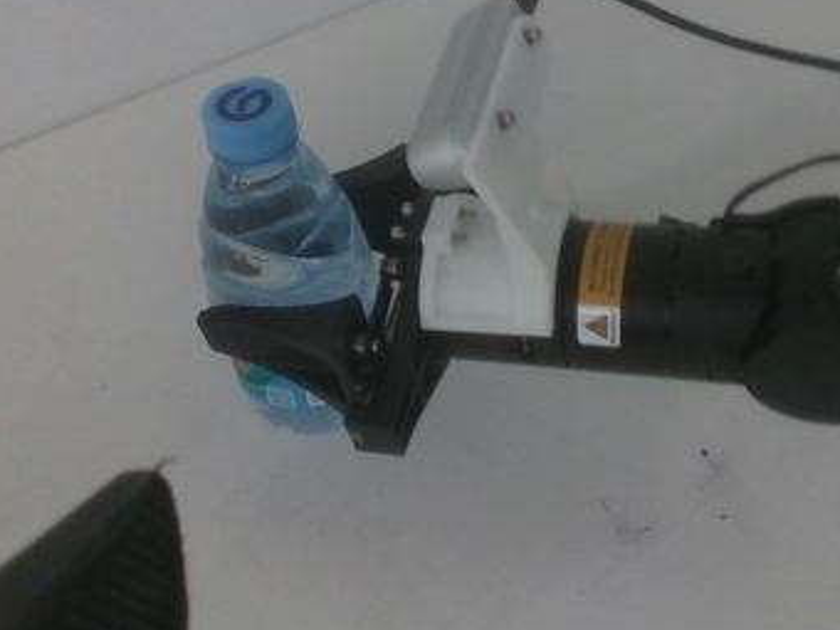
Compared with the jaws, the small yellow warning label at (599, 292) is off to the right.
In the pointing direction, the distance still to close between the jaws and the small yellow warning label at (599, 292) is 245 millimetres.
